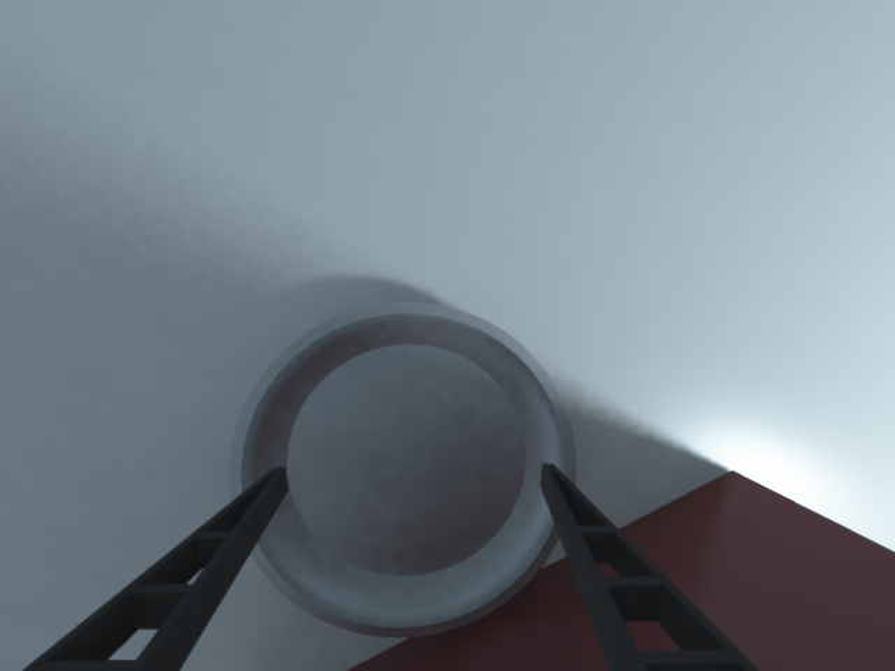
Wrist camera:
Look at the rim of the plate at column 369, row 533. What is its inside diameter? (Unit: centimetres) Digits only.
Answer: 12.9
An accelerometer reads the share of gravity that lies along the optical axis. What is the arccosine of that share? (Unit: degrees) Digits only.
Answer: 6
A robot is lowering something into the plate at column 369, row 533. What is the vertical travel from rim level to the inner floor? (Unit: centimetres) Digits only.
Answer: 1.2
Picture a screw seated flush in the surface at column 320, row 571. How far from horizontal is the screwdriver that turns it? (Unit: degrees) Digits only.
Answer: 60
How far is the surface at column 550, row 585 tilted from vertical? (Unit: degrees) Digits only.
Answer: 0
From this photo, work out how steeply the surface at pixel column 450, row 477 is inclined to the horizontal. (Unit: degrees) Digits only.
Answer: 0
